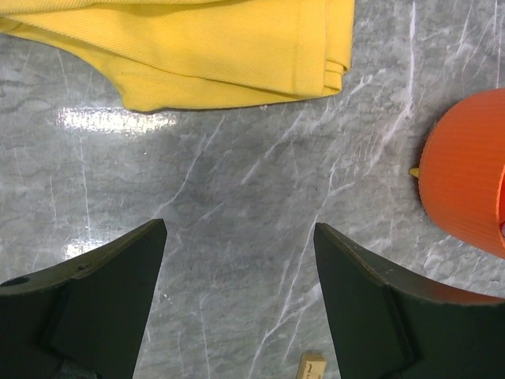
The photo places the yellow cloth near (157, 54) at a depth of 0.213 metres.
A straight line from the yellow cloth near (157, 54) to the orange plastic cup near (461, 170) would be 0.247 metres long.
